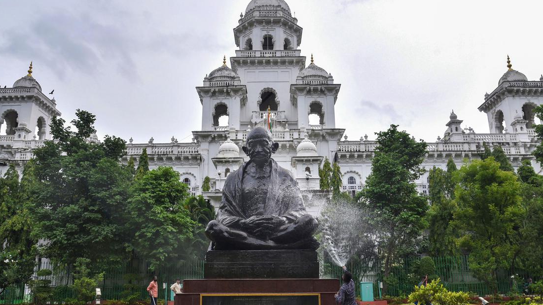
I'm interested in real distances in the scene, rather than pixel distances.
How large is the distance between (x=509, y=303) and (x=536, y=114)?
19532 millimetres

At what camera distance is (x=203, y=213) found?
98.4 ft

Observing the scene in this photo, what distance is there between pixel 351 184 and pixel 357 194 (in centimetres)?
1405

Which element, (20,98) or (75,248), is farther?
(20,98)

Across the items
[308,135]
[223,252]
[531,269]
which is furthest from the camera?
[308,135]

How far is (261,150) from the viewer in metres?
9.72

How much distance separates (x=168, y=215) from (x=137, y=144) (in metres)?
21.4

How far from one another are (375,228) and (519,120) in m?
29.3

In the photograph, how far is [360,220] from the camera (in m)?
28.3

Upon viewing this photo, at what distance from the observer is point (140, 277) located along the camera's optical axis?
83.3 feet

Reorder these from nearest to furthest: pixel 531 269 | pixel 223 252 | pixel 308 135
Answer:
pixel 223 252
pixel 531 269
pixel 308 135

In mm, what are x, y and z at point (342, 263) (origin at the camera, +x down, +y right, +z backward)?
(6546, 4143, -25940)

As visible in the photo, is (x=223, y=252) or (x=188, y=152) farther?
(x=188, y=152)

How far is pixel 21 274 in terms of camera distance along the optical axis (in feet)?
74.4

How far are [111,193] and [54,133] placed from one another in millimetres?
6405

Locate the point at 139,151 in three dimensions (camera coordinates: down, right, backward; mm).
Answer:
(-153, -13353, -44327)

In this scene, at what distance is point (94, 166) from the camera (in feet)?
88.6

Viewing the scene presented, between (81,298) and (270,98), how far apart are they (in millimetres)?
33827

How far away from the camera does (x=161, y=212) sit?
84.1 ft

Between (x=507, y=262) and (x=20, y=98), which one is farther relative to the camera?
(x=20, y=98)

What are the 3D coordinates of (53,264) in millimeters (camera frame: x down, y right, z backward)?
(6643, -12940, -26062)

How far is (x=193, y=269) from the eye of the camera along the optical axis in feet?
83.2

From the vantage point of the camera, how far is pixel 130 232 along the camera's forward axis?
1030 inches
